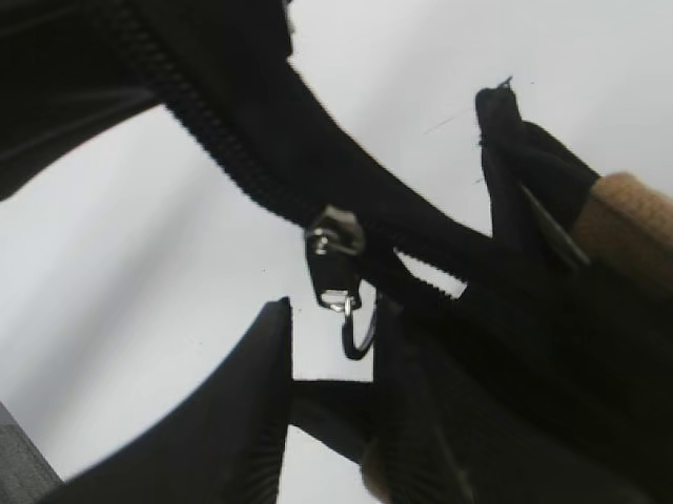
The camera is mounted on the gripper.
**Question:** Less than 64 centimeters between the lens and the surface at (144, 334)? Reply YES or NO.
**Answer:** YES

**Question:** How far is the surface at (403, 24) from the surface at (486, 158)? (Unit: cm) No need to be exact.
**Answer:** 27 centimeters

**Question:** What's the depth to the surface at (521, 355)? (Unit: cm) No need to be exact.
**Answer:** 11 centimeters

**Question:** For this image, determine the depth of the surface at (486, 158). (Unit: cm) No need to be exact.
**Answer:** 14 centimeters

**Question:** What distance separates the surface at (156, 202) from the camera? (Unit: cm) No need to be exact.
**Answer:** 41 centimeters

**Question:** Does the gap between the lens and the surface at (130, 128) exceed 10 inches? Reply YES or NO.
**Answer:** YES

